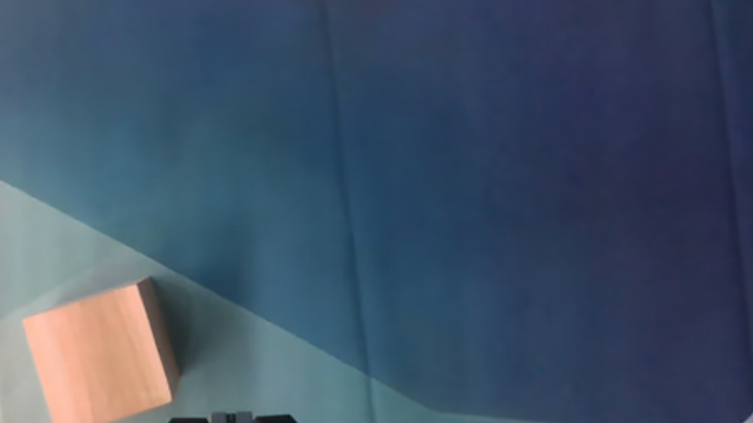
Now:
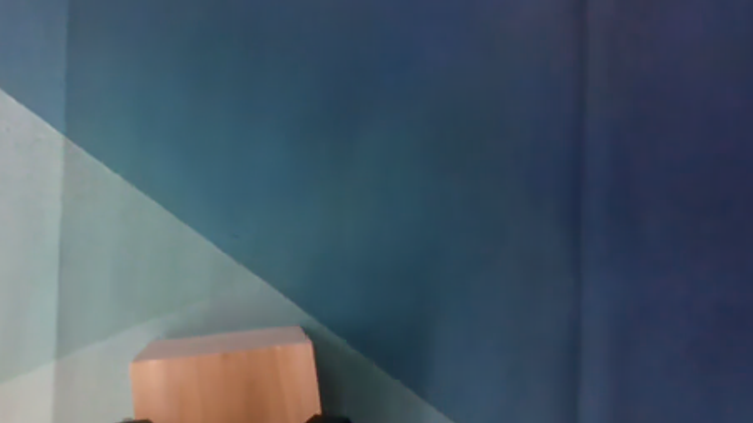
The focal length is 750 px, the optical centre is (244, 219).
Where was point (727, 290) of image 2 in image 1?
[452, 206]
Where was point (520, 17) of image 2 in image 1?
[283, 36]
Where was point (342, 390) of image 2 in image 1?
[191, 317]
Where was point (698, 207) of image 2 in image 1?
[425, 151]
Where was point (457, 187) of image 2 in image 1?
[256, 162]
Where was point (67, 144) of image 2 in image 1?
out of view
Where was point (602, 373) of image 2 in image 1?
[373, 277]
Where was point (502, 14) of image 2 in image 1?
[270, 35]
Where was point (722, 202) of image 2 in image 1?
[441, 145]
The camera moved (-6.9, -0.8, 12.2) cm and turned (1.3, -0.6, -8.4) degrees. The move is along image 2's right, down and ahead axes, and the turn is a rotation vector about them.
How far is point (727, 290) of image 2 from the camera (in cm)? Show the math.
Same point in image 1: (452, 206)
Lens distortion: small
Without the rotation = (452, 206) rotated by (-1.3, 0.6, 8.4) degrees = (459, 254)
Parallax in x = 459 - 727 = -268 px
Pixels from centre = 459 - 244 = 215 px
Depth = (focal length * move right - pixels from centre * move ahead) / parallax = (750 * (-6.9) - 215 * 12.2) / (-268) = (-5175 - 2623) / (-268) = -7798 / (-268) = 29.1 cm
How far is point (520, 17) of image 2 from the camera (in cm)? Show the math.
Same point in image 1: (283, 36)
Lens distortion: small
Without the rotation = (283, 36) rotated by (-1.3, 0.6, 8.4) degrees = (316, 62)
Parallax in x = 316 - 520 = -204 px
Pixels from centre = 316 - 244 = 72 px
Depth = (focal length * move right - pixels from centre * move ahead) / parallax = (750 * (-6.9) - 72 * 12.2) / (-204) = (-5175 - 878.4) / (-204) = -6053.4 / (-204) = 29.7 cm
